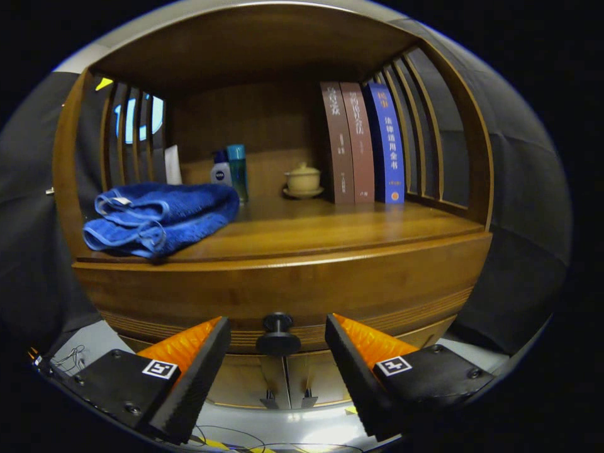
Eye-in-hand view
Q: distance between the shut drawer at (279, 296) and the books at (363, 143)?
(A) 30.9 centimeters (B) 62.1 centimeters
A
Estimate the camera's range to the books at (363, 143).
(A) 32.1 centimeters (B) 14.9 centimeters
A
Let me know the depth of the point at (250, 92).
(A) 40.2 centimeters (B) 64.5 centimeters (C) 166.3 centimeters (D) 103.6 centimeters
A
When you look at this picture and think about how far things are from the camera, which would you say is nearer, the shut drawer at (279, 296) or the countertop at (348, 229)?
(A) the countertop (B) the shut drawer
B
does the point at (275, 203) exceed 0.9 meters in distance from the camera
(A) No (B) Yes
A
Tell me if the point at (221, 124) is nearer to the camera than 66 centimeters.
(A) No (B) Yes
B
